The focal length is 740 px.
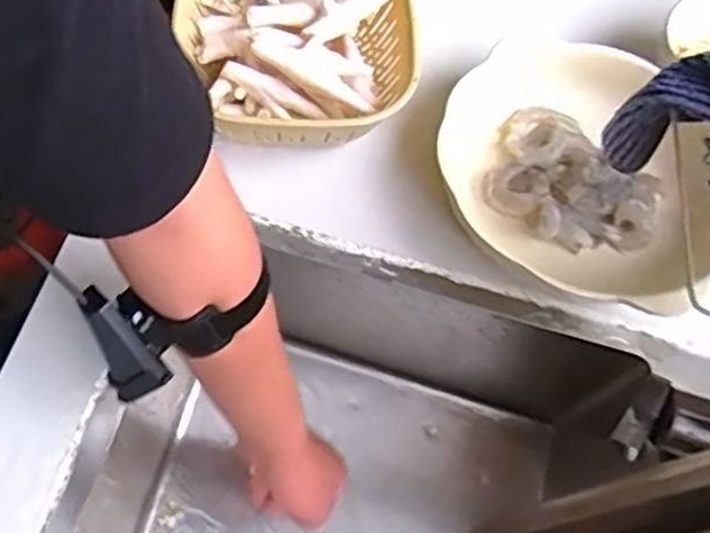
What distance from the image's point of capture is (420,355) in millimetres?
719

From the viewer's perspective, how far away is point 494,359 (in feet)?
2.24

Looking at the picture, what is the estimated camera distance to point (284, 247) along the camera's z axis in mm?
597

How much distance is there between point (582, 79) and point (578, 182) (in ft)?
0.30

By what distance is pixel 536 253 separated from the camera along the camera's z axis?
0.62 m

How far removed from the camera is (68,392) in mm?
524

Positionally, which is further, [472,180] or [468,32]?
[468,32]

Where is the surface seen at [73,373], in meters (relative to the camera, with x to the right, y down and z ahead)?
(-0.209, 0.079, 0.530)

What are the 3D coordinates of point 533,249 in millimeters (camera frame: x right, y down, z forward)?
(137, -16, 623)

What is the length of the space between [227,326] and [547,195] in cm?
29.6

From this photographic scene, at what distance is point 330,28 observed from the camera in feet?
1.96

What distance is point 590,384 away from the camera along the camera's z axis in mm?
666

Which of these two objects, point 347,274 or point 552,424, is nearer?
point 347,274

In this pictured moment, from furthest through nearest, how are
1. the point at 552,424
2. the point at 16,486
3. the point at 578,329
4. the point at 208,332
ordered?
the point at 552,424
the point at 578,329
the point at 16,486
the point at 208,332

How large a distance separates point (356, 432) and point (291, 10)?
42.3cm

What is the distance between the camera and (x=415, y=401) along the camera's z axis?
2.498 feet

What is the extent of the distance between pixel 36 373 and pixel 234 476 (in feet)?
0.81

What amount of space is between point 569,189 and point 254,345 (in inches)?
11.87

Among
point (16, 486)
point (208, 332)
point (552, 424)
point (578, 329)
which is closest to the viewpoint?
point (208, 332)

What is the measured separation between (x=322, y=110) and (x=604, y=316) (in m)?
0.27

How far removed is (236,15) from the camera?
64.0cm

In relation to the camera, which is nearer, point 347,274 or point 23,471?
point 23,471

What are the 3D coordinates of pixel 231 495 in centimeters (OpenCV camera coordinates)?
(-11.7, 21.0, 69.4)
